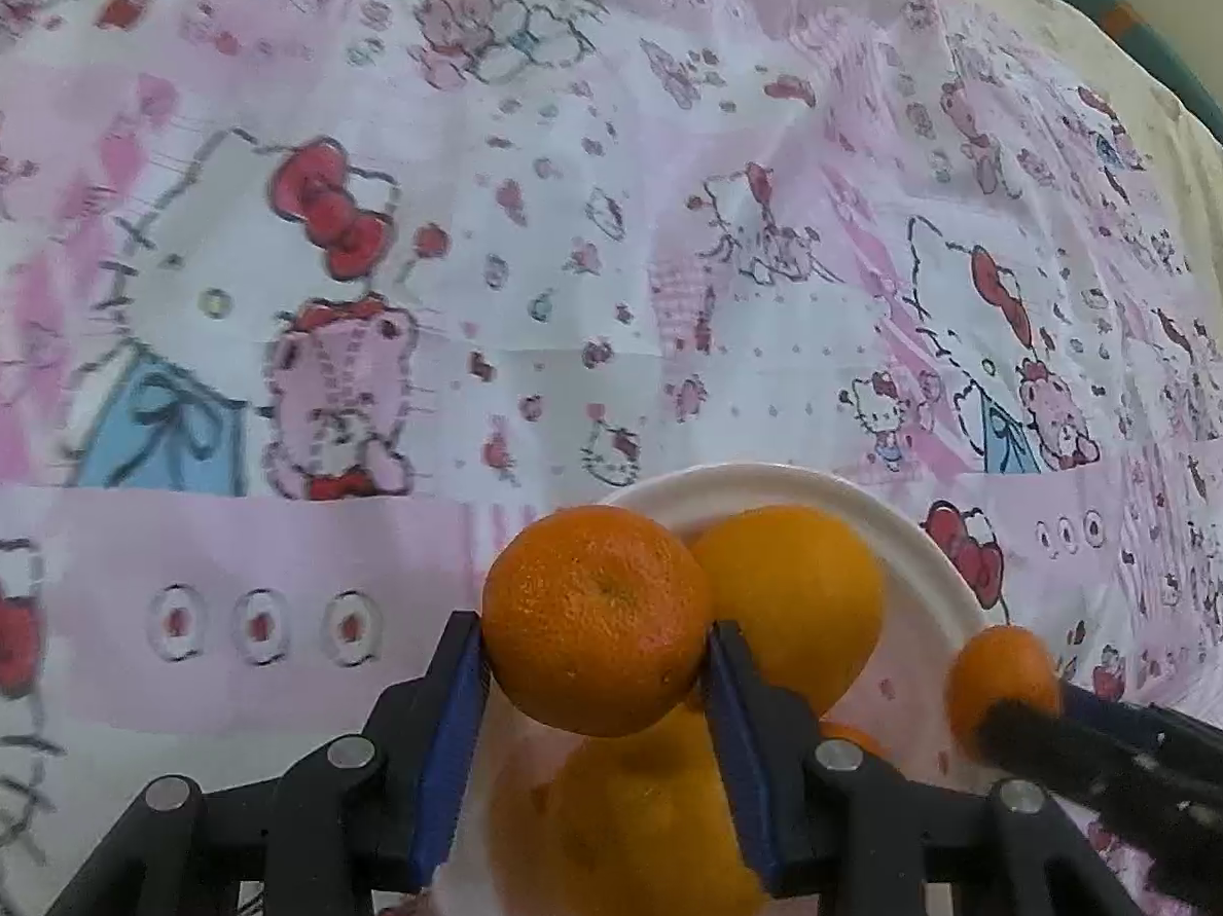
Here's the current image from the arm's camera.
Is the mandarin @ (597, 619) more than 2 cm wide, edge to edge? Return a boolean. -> true
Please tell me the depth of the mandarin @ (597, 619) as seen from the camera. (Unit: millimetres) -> approx. 103 mm
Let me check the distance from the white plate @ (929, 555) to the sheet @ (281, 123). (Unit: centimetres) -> approx. 27.6 cm
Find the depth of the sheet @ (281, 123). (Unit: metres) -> approx. 0.182 m
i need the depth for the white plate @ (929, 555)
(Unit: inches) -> approx. 7.7 in
